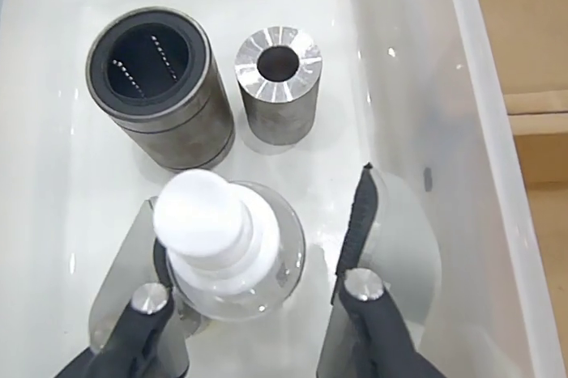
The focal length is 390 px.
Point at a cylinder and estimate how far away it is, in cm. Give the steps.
Location: (277, 62)
Edges: (240, 85), (318, 85)
Span in the image = 318 - 240 = 78 px
Actual span: about 3.4 cm
Depth = focal length * actual span / span in the image = 390 * 3.4 / 78 = 17.0 cm
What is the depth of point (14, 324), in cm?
19.1
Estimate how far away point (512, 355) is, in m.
0.10
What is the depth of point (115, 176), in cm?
21.7
